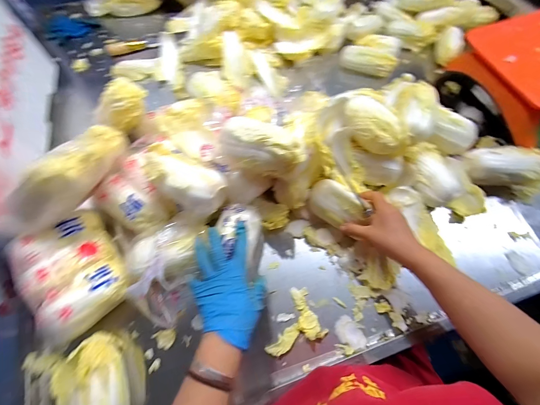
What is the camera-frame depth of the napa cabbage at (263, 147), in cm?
36.6
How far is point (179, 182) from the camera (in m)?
0.371
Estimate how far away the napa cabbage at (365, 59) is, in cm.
62.4
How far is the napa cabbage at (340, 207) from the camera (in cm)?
44.5
